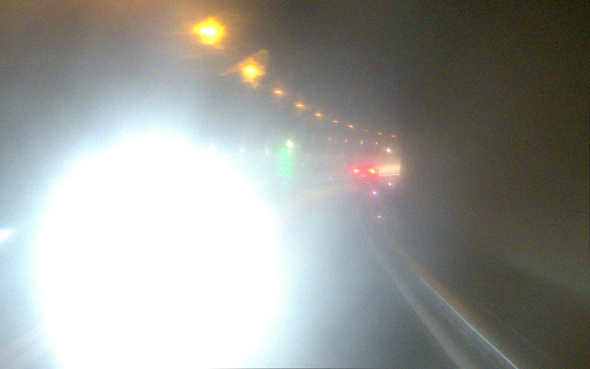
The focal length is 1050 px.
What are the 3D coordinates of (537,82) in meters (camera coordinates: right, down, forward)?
(3.22, -1.29, 13.83)

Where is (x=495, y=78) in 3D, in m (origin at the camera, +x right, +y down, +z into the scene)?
(3.24, -1.63, 16.91)

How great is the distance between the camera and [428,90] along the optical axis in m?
28.4

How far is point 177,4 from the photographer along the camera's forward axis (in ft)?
76.3

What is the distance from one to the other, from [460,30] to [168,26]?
993 cm

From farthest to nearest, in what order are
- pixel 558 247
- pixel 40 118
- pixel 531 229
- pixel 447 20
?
pixel 40 118 > pixel 447 20 > pixel 531 229 > pixel 558 247

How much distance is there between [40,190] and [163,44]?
5.69 meters

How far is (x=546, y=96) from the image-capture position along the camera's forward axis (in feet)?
43.8

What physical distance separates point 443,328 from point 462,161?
12076 mm

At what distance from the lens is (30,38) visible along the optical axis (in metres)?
24.9

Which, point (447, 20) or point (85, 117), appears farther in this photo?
point (85, 117)

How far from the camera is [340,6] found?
23534mm

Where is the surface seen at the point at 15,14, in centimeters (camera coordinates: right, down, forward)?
(-605, -361, 2297)

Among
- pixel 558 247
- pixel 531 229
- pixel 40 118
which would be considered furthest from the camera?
pixel 40 118

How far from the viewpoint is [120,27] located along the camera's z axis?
26.8 m

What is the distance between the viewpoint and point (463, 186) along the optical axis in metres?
21.2

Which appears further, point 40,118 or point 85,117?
point 85,117

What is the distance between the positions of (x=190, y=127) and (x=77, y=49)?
2118 centimetres

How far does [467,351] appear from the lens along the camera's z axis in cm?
866

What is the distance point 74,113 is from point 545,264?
69.5 feet

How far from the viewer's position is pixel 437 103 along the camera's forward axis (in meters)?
27.0

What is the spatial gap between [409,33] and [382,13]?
2469 millimetres

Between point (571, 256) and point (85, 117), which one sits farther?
point (85, 117)
